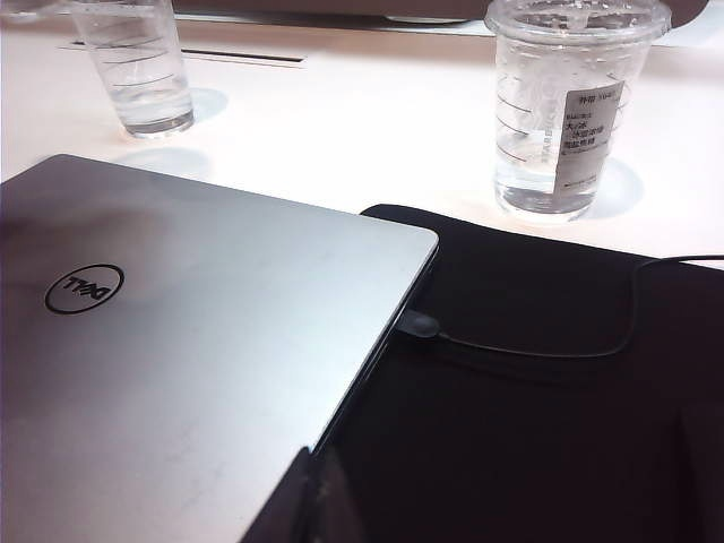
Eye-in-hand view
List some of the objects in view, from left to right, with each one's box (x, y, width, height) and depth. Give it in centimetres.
- silver Dell laptop: [0, 155, 437, 388], 23.8 cm
- clear plastic cup: [69, 0, 124, 138], 42.5 cm
- black desk mat: [333, 206, 391, 337], 21.1 cm
- black USB cable: [396, 255, 328, 118], 24.8 cm
- clear plastic cup: [485, 0, 186, 223], 26.8 cm

